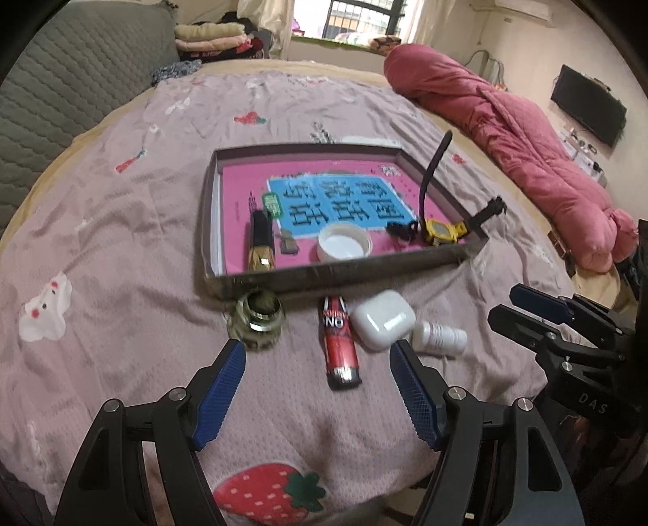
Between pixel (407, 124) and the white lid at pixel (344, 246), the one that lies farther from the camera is pixel (407, 124).
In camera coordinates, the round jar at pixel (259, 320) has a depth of 17 centimeters.
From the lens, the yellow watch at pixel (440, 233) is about 26 centimeters away.
